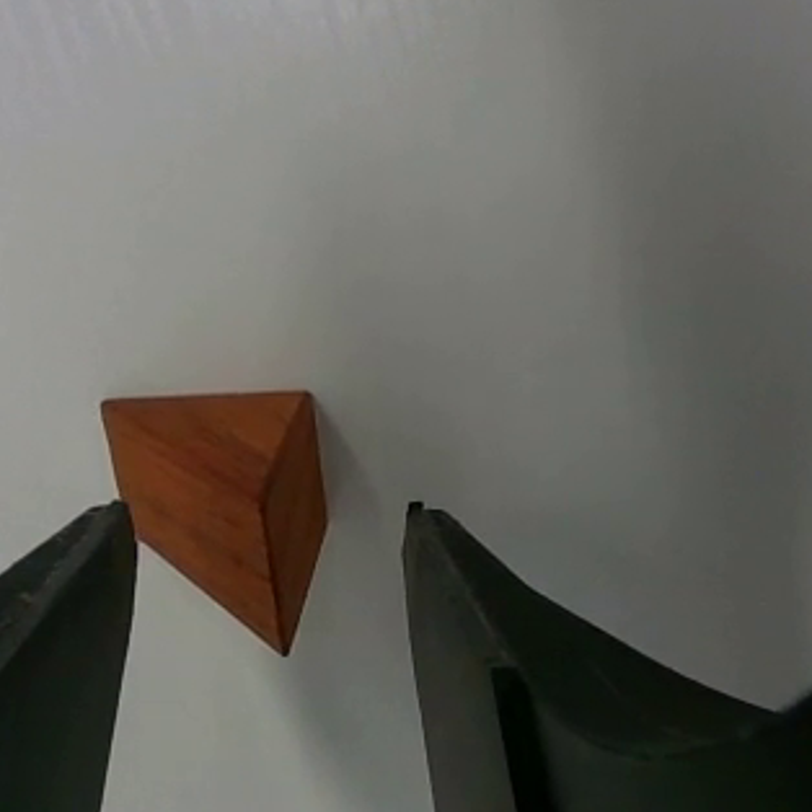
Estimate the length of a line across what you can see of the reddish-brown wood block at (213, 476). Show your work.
Actual span ≈ 3.7 cm
Endpoints: (210, 397), (220, 604)
Apparent span = sqrt((220 - 210)^2 + (604 - 397)^2) = 207 px
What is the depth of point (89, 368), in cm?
19.2
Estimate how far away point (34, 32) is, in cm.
16.8
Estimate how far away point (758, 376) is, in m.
0.17
